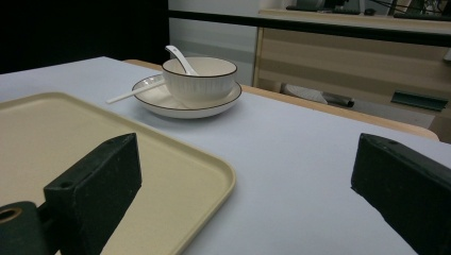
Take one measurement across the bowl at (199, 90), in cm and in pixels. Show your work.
Physical size ≈ 9.8 cm
Opposite edges: (166, 81), (234, 81)
Size in the image = 234 − 166 = 68 px
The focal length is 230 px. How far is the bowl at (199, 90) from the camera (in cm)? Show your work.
Distance = focal length × physical size / size in the image = 230 × 9.8 / 68 = 33.1 cm
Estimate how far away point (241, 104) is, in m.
0.41
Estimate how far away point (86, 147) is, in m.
0.27
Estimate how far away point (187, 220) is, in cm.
19.1
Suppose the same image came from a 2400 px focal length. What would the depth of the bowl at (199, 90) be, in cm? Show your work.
Distance = focal length × physical size / size in the image = 2400 × 9.8 / 68 = 345.9 cm
